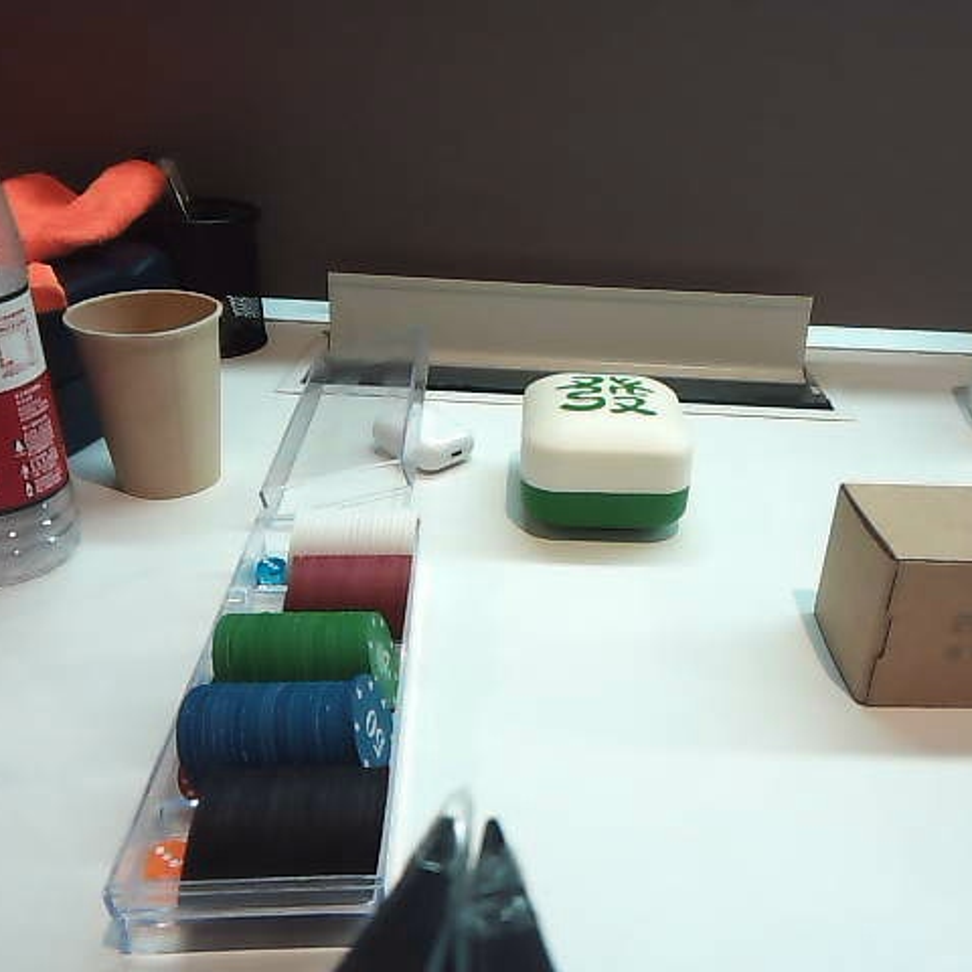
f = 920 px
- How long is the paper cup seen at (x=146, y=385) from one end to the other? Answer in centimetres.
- approx. 11.1 centimetres
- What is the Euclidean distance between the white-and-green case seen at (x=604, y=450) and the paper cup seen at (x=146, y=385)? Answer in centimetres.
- approx. 22.9 centimetres
